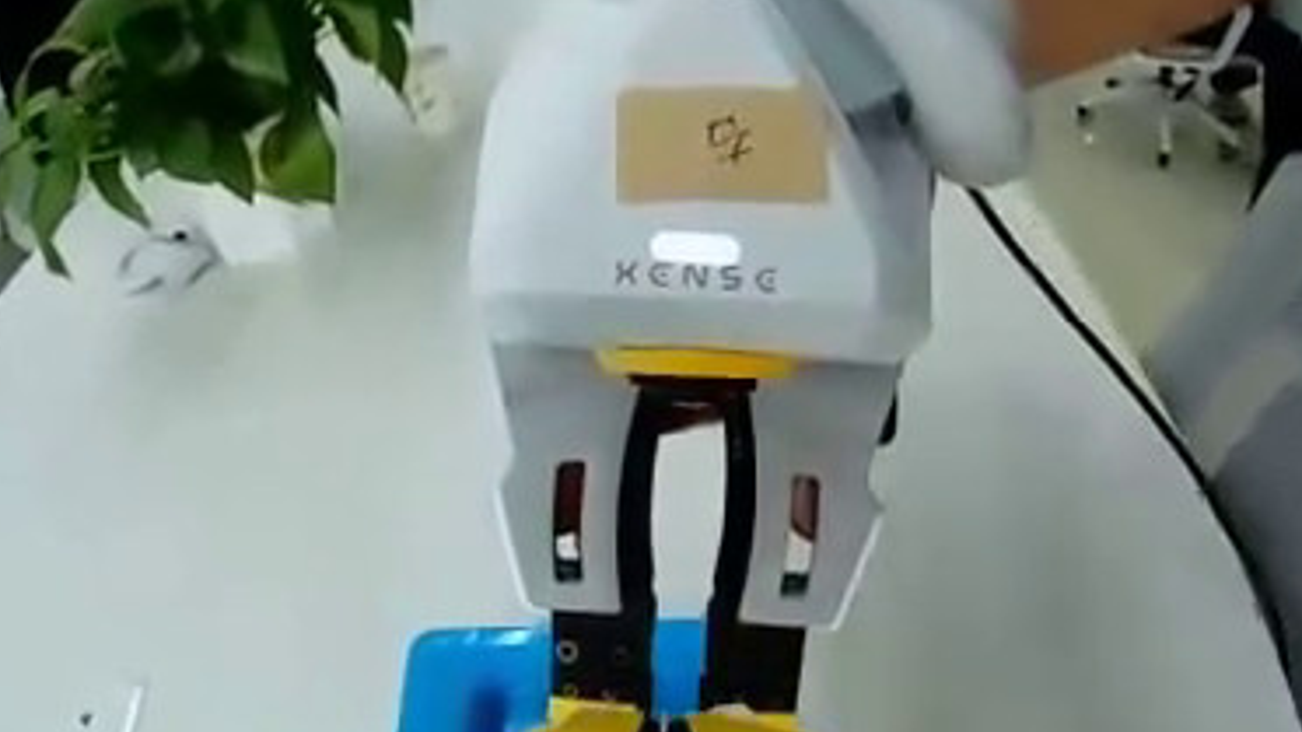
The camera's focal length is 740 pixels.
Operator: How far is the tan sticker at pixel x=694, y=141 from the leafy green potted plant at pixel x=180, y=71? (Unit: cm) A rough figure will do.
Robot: 48 cm.
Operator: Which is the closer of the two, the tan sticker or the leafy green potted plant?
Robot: The tan sticker.
